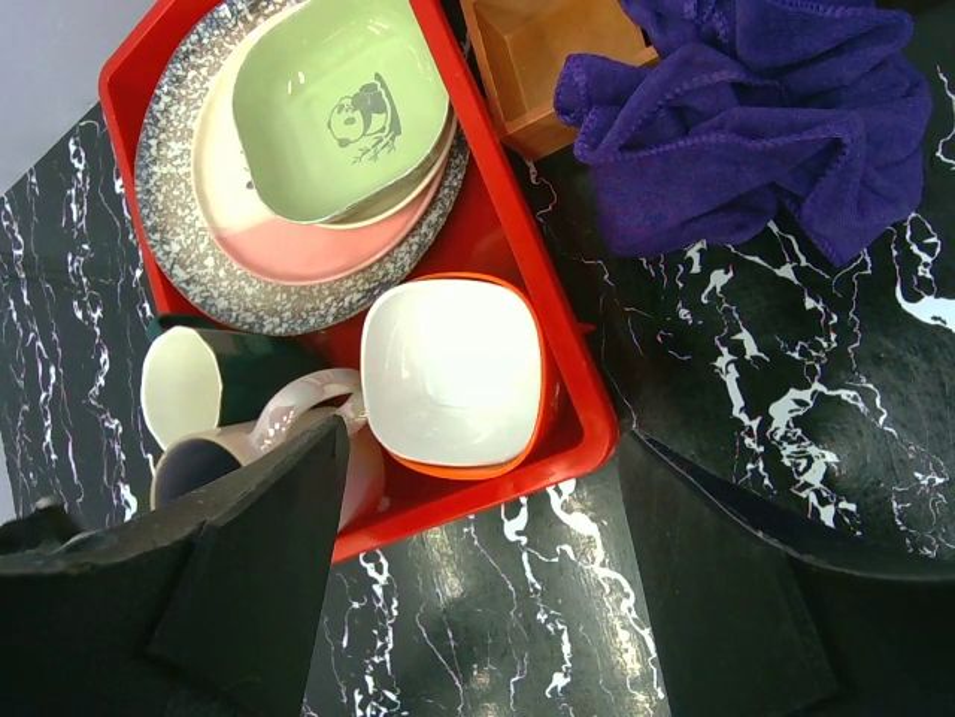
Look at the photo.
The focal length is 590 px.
### Which direction, right or left, gets the speckled grey plate @ (194, 284) over to the pale yellow plate @ (423, 165)?
Right

### Pick the dark green mug as your reference: is the pale yellow plate @ (423, 165) to the left or to the right in the frame?
Right

### Down or up in the picture: which way must the dark green mug go to end up at the pink-cream plate @ (299, 247)?
Up

### i want the pink-cream plate @ (299, 247) where the pale yellow plate @ (423, 165) is. how far left/right, up/down and forward/back in camera terms? A rough figure will do.
Right 9 cm, up 4 cm, back 7 cm

### To be at the speckled grey plate @ (194, 284), must the purple cloth @ (761, 120) go farther from the camera or closer to it?
Farther

### The dark green mug won't move. To reach it, does the light green bowl @ (336, 105) go up or down in the image?
Down

### With respect to the camera, is the light green bowl @ (336, 105) moved farther or closer when it's brought to the purple cloth @ (761, 120)?
Closer

